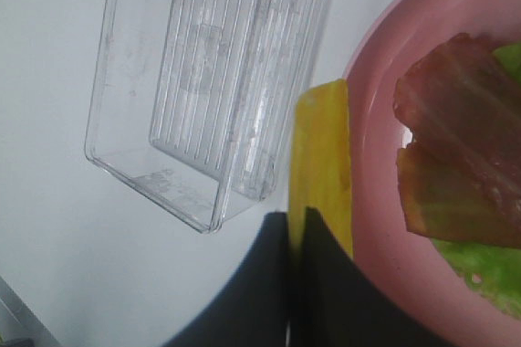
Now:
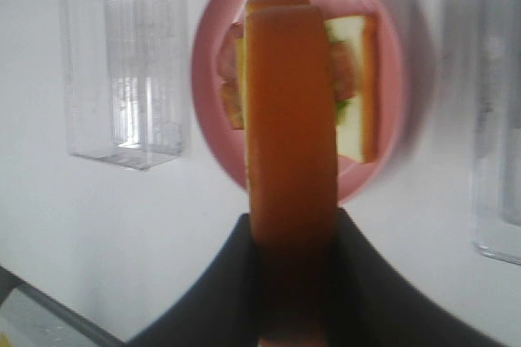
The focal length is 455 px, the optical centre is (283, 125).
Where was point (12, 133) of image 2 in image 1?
[6, 79]
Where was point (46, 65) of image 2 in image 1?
out of view
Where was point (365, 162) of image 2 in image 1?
out of view
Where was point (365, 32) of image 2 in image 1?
out of view
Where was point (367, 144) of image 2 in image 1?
out of view
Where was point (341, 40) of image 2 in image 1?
out of view
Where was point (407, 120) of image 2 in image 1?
out of view
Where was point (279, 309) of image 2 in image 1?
moved
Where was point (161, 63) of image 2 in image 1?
[263, 52]
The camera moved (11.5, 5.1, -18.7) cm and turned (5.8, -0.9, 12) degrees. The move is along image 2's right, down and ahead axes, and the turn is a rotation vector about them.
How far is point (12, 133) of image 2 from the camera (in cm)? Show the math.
Same point in image 1: (6, 79)
Lens distortion: small
Without the rotation = (6, 79) rotated by (-5.8, 0.9, -12) degrees = (17, 182)
Shift in y = 182 - 133 = 49 px
Pixels from centre = 182 - 125 = 57 px
Depth = (focal length · move down - pixels from centre · move ahead) / shift = (455 · 5.1 - 57 · (-18.7)) / 49 = (2320.5 - (-1065.9)) / 49 = 3386.4 / 49 = 69.1 cm
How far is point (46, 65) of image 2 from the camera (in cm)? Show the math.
Same point in image 1: out of view, so can't triangulate
Depth ≈ 62.4 cm
